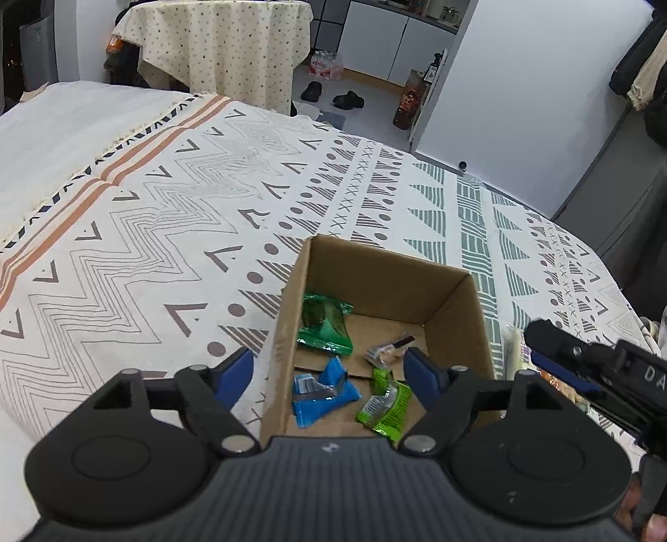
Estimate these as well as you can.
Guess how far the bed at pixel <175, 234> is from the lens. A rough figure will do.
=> 348 mm
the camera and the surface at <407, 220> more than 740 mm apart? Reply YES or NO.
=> NO
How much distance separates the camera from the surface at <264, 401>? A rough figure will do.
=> 242 mm
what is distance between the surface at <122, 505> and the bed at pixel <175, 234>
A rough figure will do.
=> 361 mm
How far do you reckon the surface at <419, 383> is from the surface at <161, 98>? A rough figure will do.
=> 799 mm
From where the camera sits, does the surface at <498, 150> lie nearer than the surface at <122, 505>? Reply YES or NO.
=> NO
